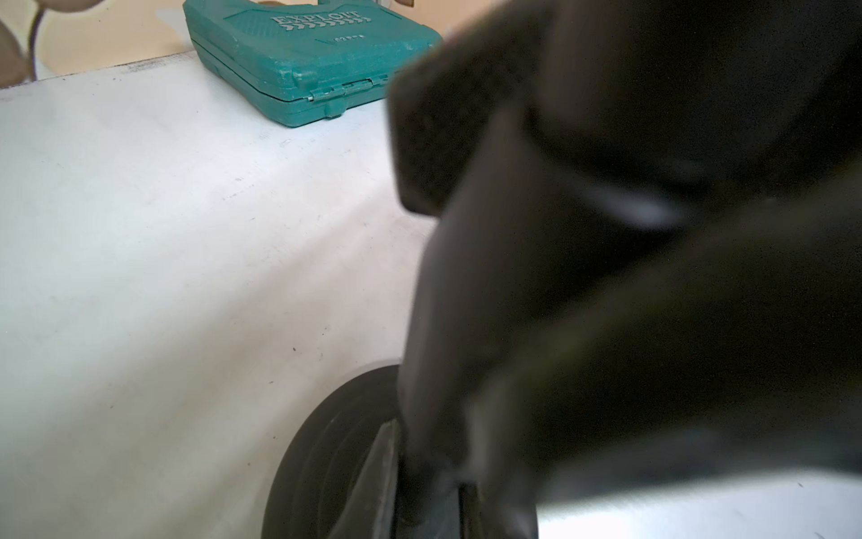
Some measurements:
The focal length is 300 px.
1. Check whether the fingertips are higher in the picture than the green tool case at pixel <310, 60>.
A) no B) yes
A
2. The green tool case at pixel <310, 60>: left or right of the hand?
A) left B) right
A
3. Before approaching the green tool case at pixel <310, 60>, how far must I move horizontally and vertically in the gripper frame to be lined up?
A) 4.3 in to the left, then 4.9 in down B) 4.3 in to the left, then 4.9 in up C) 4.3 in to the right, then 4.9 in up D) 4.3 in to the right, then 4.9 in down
B
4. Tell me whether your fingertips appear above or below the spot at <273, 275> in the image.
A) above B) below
B
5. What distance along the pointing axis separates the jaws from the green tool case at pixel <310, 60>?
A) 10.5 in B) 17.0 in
A
